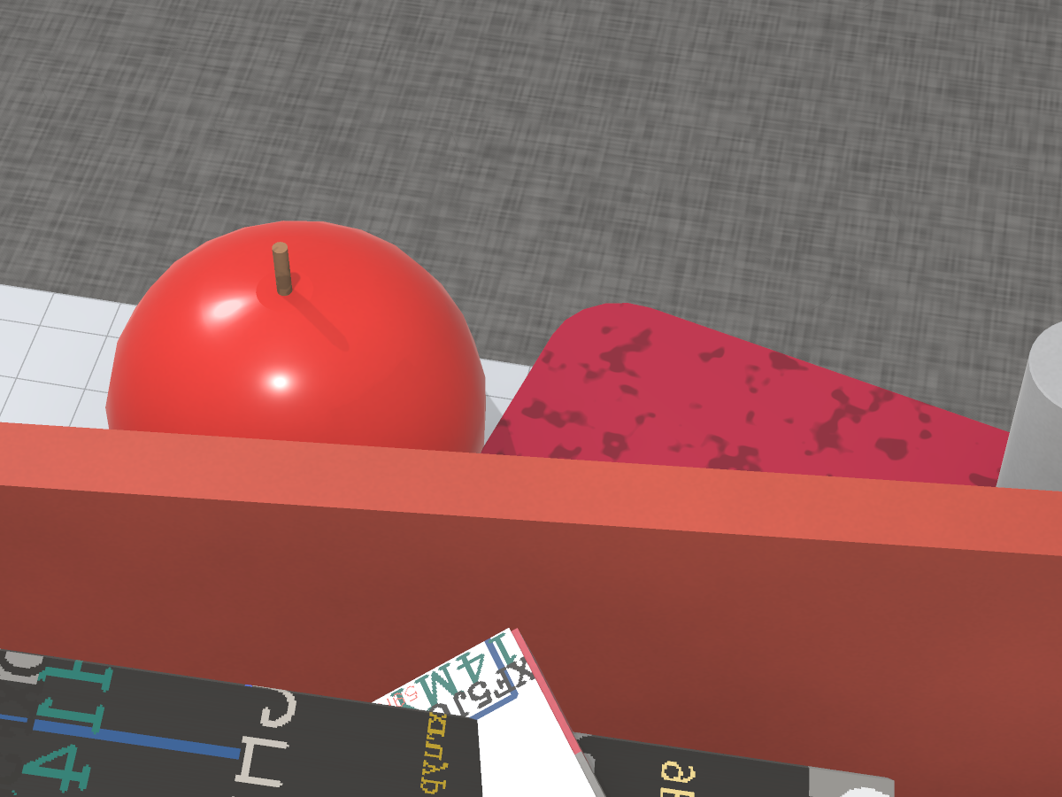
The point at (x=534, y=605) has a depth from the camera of 358 millimetres.
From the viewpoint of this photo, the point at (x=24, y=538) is 355 millimetres away.
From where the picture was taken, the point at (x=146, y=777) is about 311 millimetres away.
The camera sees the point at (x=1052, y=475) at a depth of 408 millimetres.
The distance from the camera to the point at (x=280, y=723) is 319 millimetres.
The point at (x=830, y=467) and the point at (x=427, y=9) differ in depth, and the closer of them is the point at (x=830, y=467).
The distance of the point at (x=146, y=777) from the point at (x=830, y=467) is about 173 millimetres.
